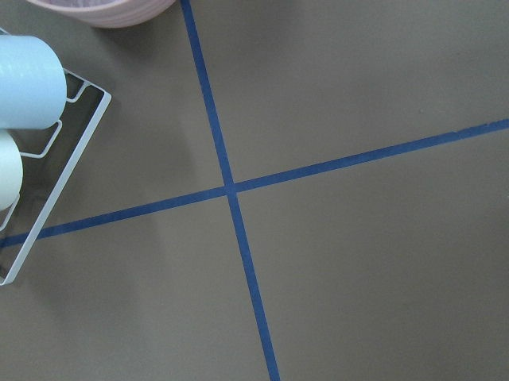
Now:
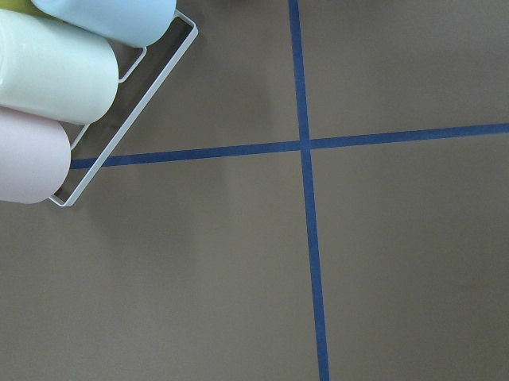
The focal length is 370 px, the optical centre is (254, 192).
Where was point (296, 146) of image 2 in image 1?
[221, 192]
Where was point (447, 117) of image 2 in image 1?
[361, 142]
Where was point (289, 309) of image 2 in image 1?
[238, 353]
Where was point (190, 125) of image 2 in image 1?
[116, 186]
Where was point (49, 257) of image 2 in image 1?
out of view
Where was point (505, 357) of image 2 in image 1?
[456, 367]
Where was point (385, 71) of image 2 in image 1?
[295, 107]
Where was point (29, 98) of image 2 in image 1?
out of view
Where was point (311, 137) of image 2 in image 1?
[235, 181]
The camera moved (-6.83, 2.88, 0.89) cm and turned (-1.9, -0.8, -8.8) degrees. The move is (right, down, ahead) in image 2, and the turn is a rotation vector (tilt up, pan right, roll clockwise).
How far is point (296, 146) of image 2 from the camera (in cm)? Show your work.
Match in image 1: (221, 192)
Lens distortion: small
With the camera's turn undone = (221, 192) rotated by (1.9, 0.8, 8.8) degrees = (227, 175)
Shift in x = 227 - 296 = -69 px
Pixels from centre = 227 - 254 = -27 px
Depth = (focal length * move right - pixels from centre * move ahead) / shift = (370 * (-6.83) - (-27) * 0.89) / (-69) = (-2527.1 - (-24.03)) / (-69) = -2503.07 / (-69) = 36.3 cm
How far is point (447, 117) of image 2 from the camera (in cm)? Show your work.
Match in image 1: (361, 142)
Lens distortion: small
With the camera's turn undone = (361, 142) rotated by (1.9, 0.8, 8.8) degrees = (374, 147)
Shift in x = 374 - 447 = -73 px
Pixels from centre = 374 - 254 = 120 px
Depth = (focal length * move right - pixels from centre * move ahead) / shift = (370 * (-6.83) - 120 * 0.89) / (-73) = (-2527.1 - 106.8) / (-73) = -2633.9 / (-73) = 36.1 cm
